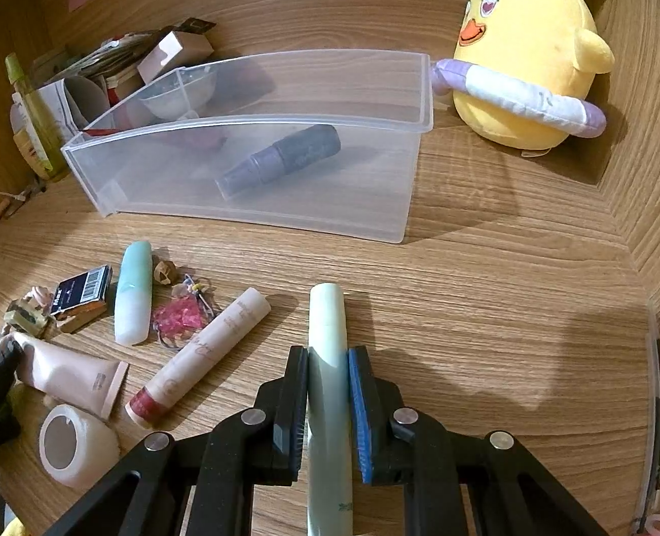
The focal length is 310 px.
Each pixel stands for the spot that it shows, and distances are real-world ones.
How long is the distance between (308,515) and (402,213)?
0.140m

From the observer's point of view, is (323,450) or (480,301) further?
(480,301)

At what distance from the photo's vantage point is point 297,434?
0.233 ft

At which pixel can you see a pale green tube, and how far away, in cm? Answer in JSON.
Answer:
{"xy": [328, 399], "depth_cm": 10.5}

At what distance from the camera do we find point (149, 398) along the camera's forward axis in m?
0.107

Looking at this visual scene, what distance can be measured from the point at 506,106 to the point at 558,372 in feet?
0.529

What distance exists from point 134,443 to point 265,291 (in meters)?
0.103

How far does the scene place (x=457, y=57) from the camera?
20.3 centimetres

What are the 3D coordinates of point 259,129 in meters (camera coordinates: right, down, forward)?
(-0.032, -0.064, 0.131)

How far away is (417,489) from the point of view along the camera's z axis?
51 mm

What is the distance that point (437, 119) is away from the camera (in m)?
0.277

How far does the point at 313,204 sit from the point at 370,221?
1.23 inches

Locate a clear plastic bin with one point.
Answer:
[248,207]

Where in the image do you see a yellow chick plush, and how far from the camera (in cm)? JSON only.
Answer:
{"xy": [527, 60], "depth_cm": 14.7}

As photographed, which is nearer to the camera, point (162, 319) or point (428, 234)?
point (162, 319)

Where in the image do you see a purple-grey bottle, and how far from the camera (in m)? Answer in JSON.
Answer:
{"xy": [279, 161], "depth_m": 0.145}

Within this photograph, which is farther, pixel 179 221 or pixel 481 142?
pixel 481 142

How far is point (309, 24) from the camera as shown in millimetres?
287

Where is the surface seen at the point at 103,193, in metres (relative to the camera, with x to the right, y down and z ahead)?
(-0.186, -0.064, 0.203)

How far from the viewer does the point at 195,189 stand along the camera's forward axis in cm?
17.7

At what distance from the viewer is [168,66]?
0.912 ft
